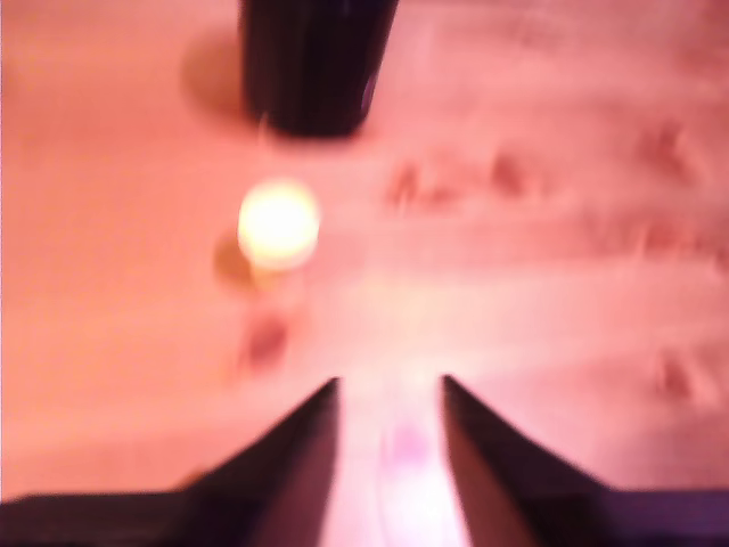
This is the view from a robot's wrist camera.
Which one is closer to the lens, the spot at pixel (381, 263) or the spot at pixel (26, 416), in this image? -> spot at pixel (26, 416)
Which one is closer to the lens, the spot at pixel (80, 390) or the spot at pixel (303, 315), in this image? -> spot at pixel (80, 390)
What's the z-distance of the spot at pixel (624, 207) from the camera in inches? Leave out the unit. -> 13.7
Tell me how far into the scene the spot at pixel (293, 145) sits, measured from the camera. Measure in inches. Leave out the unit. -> 12.8
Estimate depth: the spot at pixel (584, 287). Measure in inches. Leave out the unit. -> 12.1
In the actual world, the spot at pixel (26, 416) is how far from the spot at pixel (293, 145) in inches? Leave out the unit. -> 7.9
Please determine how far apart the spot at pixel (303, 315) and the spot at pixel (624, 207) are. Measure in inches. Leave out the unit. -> 9.1
